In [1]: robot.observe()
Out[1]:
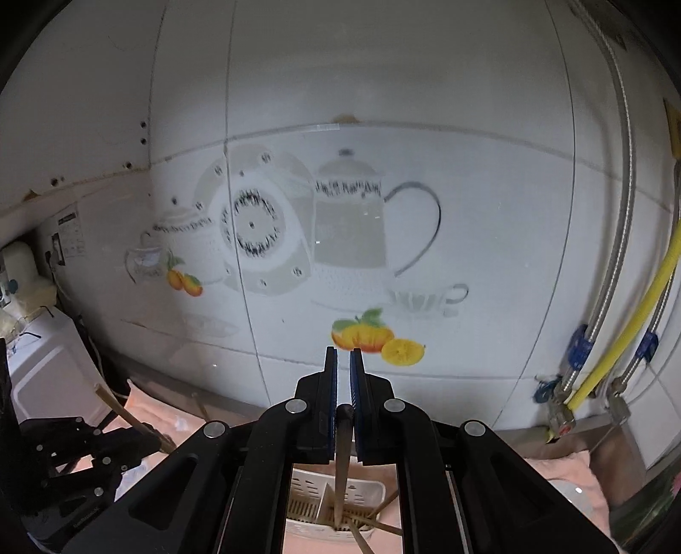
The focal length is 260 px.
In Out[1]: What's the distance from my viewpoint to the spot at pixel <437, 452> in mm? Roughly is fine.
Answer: About 57 millimeters.
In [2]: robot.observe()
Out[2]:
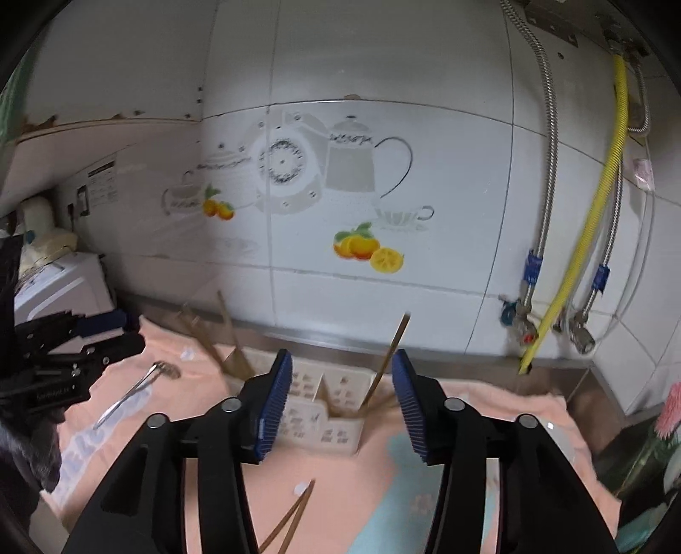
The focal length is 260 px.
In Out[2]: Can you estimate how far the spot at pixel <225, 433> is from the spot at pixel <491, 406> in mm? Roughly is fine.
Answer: About 470 millimeters.
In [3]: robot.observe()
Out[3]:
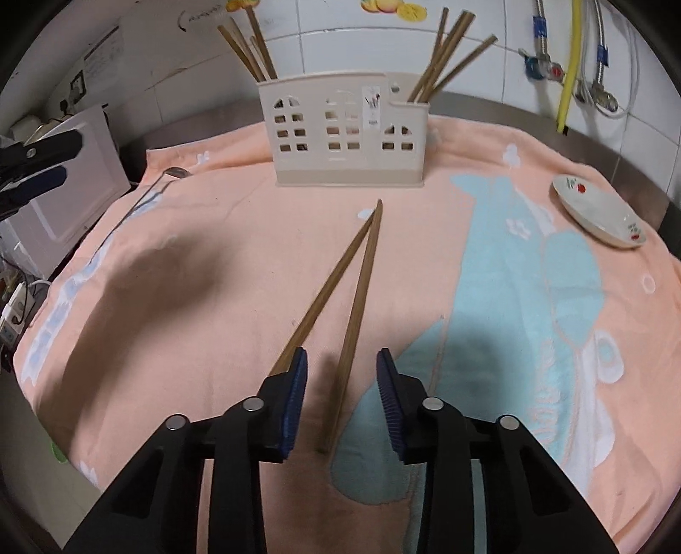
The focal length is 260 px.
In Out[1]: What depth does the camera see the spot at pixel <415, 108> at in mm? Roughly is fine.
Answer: About 167 millimeters.
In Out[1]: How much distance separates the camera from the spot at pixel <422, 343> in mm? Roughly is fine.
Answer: About 257 millimeters.
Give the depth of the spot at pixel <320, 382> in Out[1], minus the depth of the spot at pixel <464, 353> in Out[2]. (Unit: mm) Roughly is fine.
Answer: -305 millimeters.
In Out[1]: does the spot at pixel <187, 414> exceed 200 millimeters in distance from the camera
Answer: Yes.
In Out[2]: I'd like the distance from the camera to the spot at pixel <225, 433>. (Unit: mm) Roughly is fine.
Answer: About 65 millimeters.
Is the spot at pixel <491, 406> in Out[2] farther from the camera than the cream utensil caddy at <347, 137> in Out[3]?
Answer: Yes.
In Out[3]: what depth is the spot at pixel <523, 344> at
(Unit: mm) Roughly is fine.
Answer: About 147 millimeters.
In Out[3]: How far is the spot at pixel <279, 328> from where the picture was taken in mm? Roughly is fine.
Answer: About 174 millimeters.
